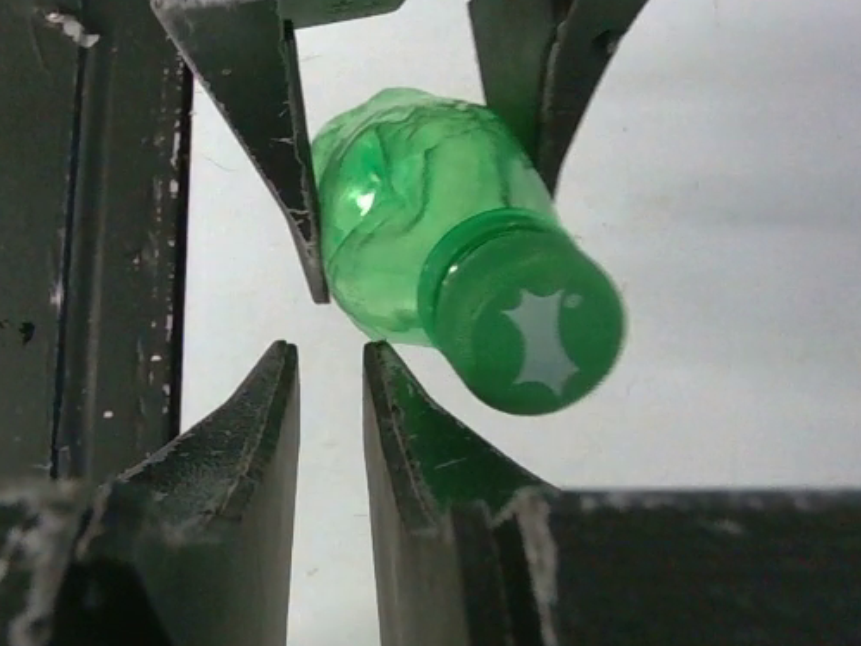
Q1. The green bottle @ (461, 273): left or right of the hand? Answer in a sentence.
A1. Relative to the gripper, the green bottle @ (461, 273) is on the right.

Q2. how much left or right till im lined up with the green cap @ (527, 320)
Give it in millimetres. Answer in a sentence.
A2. The left/right displacement of the green cap @ (527, 320) relative to the tool tip is 32 millimetres to the right.

